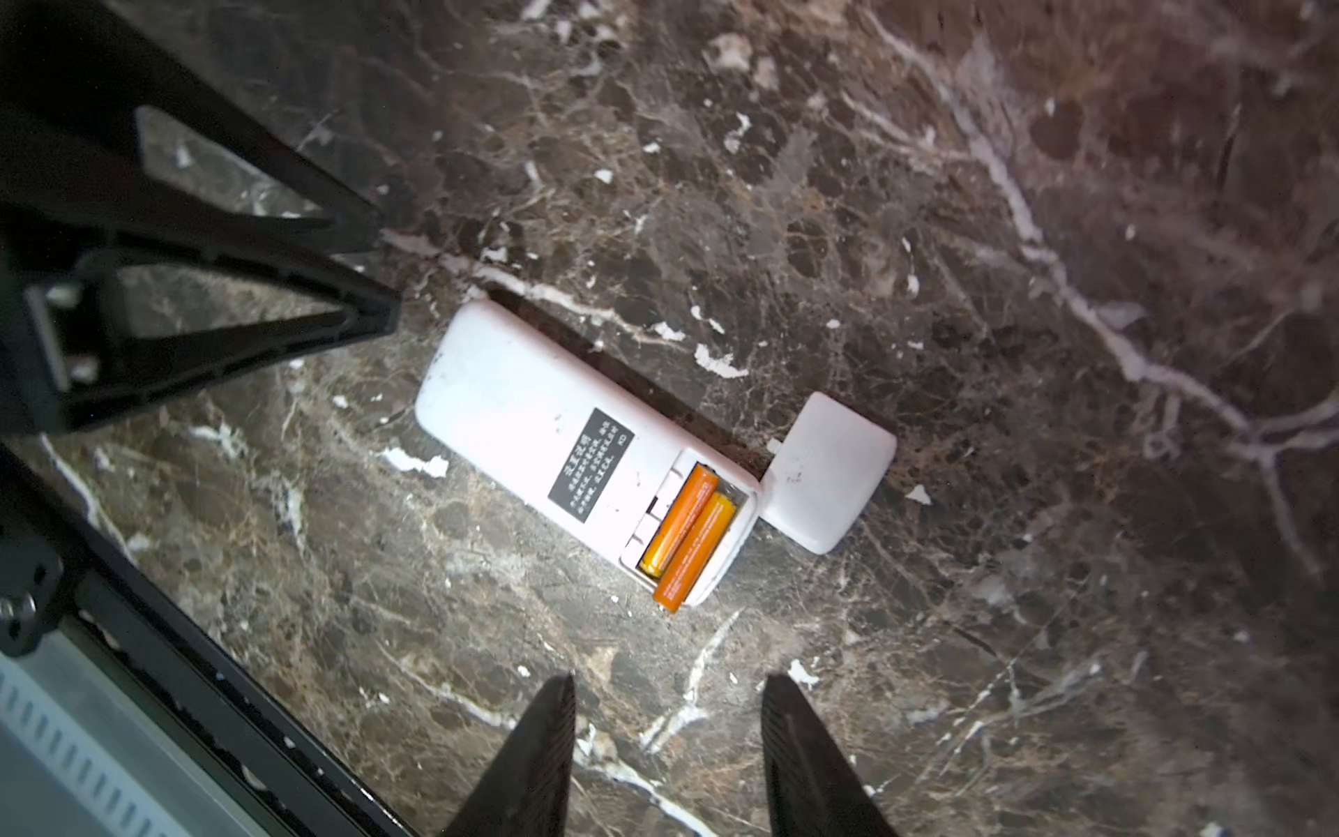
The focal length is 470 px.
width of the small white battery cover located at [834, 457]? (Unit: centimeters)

3.5 cm.

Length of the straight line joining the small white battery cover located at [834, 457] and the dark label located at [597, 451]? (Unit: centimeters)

8.5 cm.

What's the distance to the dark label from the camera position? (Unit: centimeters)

17.1 cm.

